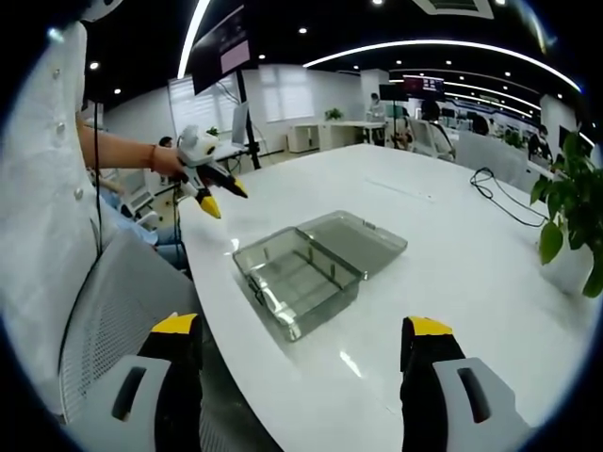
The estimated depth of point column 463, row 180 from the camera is 586 millimeters.
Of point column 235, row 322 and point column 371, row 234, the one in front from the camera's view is point column 235, row 322.
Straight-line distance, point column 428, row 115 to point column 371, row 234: 1808 millimeters.
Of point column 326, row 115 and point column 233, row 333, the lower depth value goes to point column 233, row 333.
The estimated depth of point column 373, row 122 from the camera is 3594 millimeters.
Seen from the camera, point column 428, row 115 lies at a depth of 1344 millimeters.
